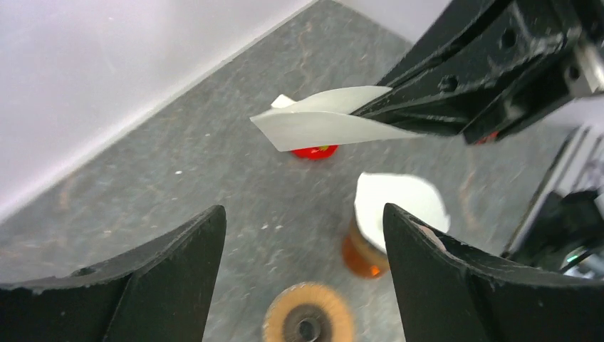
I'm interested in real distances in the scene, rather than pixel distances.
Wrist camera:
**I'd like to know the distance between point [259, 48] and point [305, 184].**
Around 386 millimeters, point to point.

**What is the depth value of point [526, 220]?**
About 579 millimeters from the camera.

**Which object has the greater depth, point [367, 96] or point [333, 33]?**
Point [333, 33], I'd say.

